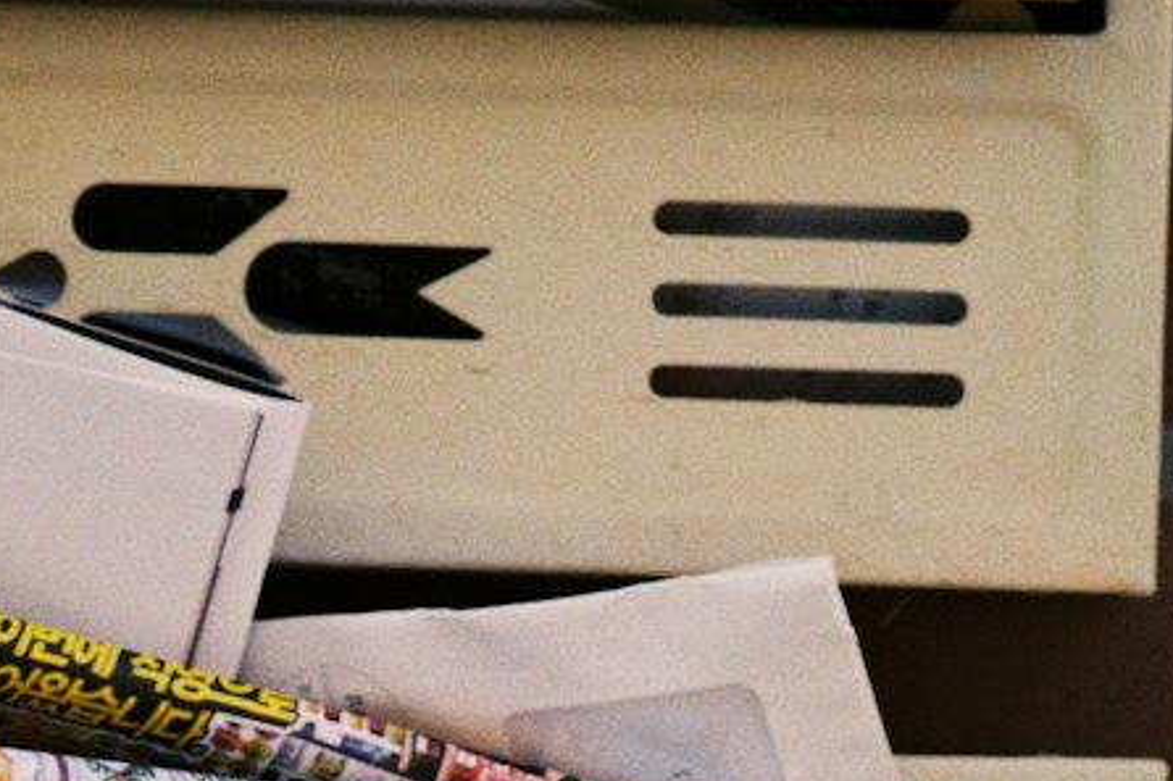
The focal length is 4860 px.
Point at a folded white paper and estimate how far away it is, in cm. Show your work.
Position in the image: (653, 706)
Opposite edges: (266, 627), (895, 769)
Size in pixels = sqrt((895 - 266)**2 + (769 - 627)**2) = 645 px
Physical size ~ 10.9 cm
Depth = focal length * physical size / size in pixels = 4860 * 10.9 / 645 = 82.1 cm
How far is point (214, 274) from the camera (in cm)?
84.0
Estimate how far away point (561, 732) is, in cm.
82.7
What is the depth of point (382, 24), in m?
0.840
